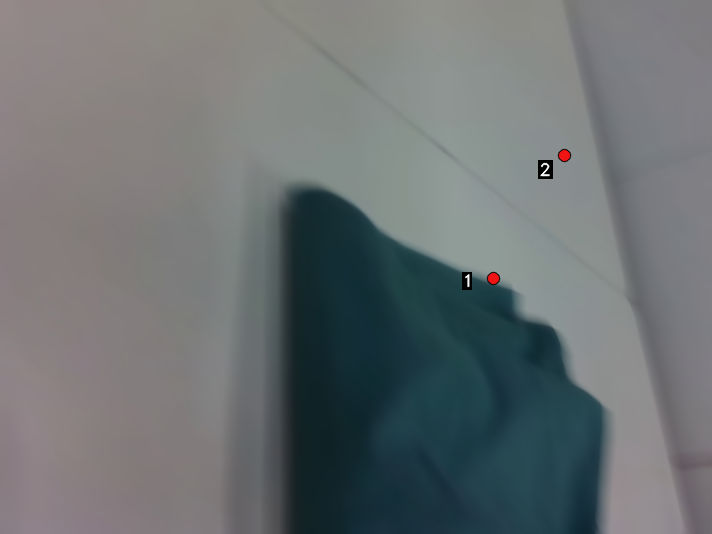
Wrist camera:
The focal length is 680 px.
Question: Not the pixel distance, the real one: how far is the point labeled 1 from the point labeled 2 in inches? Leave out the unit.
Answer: 13.4

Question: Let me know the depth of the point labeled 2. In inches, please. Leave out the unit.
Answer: 30.9

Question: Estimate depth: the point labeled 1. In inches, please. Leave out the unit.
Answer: 20.0

